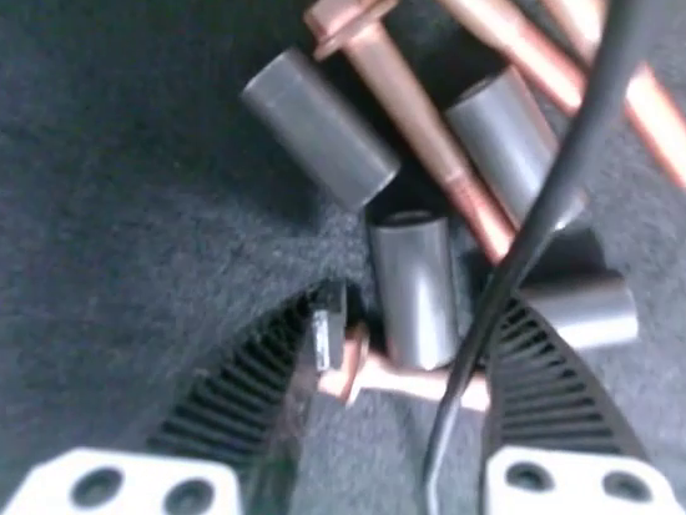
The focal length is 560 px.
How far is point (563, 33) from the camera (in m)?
0.12
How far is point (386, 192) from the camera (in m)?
0.14
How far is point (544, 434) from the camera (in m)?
0.08
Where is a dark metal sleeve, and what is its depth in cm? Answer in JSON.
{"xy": [313, 122], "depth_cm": 11.6}
